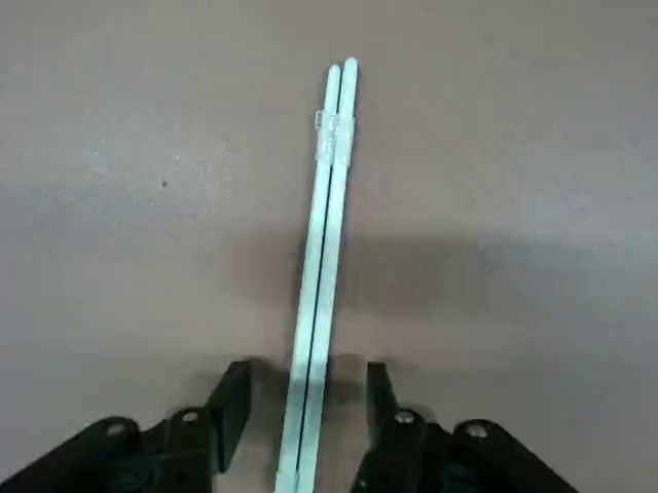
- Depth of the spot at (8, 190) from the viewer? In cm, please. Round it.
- 15 cm
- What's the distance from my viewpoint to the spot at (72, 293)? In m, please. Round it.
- 0.16 m
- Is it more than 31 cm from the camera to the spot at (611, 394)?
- no
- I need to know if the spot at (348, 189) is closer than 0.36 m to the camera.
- yes
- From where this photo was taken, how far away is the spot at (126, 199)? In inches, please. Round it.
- 6 in
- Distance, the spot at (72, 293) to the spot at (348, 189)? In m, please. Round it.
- 0.12 m
